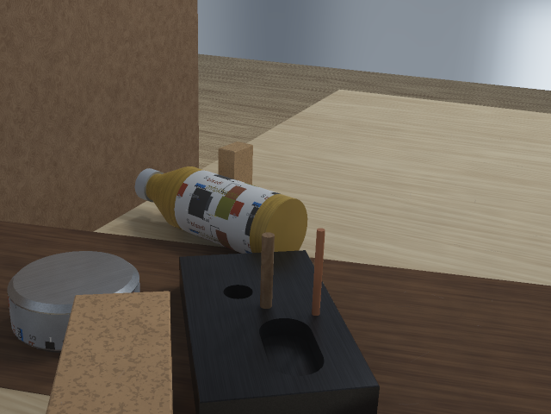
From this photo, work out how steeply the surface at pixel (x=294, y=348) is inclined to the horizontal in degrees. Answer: about 0°
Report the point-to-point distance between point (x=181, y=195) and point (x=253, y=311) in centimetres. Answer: about 18 centimeters
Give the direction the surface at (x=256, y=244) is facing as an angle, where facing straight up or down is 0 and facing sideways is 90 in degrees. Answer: about 82°
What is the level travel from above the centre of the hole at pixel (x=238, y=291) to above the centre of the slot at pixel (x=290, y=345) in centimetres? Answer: about 7 centimeters
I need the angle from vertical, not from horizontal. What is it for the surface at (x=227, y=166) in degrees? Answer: about 0°
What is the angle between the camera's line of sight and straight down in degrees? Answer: about 69°
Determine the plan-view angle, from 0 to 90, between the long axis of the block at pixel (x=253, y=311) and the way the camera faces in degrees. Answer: about 12°
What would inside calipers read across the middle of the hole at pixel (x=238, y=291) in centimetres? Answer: about 2 centimeters
